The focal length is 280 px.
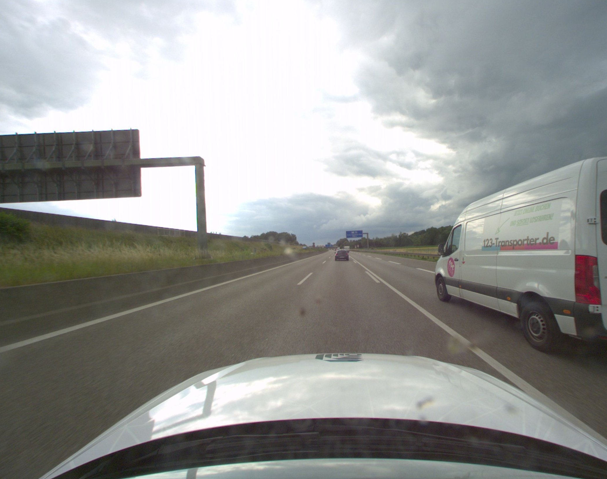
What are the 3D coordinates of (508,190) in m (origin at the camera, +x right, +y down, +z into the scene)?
(3.72, -0.88, 4.74)

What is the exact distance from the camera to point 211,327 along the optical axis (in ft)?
19.1

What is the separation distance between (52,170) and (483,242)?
23864 mm

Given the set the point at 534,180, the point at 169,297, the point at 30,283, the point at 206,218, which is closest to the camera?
the point at 534,180

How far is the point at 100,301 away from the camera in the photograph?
787cm

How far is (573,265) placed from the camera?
3115 mm

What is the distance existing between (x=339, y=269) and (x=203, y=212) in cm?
985

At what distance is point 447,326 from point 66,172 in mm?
22947

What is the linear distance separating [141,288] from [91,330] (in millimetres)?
3470

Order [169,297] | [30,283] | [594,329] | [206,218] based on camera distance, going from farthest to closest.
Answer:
1. [206,218]
2. [169,297]
3. [30,283]
4. [594,329]

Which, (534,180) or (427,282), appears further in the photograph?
(427,282)

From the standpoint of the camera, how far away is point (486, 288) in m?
5.12

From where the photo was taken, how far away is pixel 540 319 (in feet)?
12.0

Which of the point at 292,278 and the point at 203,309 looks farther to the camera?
the point at 292,278

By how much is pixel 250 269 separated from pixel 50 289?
13.3 meters

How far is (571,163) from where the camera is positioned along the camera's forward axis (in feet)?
11.2

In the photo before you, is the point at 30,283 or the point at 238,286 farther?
the point at 238,286

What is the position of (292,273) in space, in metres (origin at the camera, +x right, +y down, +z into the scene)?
(-0.57, 2.18, 18.46)

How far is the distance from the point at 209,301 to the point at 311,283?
16.5ft

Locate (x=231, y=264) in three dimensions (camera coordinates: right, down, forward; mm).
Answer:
(-3991, 1466, 16794)

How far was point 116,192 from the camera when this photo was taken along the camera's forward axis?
63.6 feet

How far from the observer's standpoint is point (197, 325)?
6.12 metres

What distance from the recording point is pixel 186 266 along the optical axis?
40.2ft
